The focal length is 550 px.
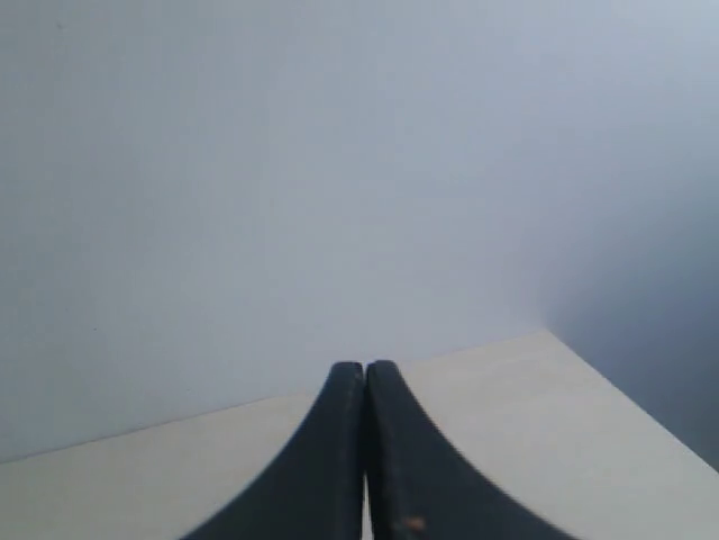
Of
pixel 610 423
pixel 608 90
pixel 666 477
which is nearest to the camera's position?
pixel 666 477

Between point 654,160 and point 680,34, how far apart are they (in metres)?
0.159

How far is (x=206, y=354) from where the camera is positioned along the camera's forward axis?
75.1cm

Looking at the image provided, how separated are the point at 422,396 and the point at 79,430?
46.6cm

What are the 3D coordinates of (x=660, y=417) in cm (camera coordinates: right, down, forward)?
(52.2, 29.2, 96.6)

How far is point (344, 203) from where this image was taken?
2.287 feet

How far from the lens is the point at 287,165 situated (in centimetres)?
66.4

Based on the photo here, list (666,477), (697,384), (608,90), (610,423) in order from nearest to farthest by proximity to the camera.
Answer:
(666,477), (610,423), (608,90), (697,384)

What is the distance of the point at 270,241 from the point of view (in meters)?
0.701

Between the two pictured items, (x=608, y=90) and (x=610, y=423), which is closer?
(x=610, y=423)

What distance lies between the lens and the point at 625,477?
0.568 metres

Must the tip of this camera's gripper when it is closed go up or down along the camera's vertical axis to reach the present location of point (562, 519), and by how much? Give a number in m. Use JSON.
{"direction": "down", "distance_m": 0.224}

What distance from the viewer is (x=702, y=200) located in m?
0.800

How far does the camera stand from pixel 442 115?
0.674m

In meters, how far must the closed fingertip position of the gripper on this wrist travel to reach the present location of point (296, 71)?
0.558

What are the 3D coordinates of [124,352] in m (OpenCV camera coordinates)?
(-0.305, 0.136, 0.727)

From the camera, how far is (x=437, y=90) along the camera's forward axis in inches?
26.02

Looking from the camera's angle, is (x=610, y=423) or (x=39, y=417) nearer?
(x=610, y=423)

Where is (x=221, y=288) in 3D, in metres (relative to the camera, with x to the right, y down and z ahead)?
(-0.176, 0.052, 0.716)

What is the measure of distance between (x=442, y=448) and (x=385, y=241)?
0.649 metres

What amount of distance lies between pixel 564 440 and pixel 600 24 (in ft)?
1.600

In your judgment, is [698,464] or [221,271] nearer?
[698,464]

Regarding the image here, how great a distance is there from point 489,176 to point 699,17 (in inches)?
12.42

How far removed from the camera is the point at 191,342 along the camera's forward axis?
2.425ft

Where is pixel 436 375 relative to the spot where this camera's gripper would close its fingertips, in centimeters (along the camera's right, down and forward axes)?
(11.0, 14.6, 66.5)

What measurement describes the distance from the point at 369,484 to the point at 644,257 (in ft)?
2.725

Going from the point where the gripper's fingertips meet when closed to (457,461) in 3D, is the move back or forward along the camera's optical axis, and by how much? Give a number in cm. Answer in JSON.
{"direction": "back", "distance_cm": 4.1}
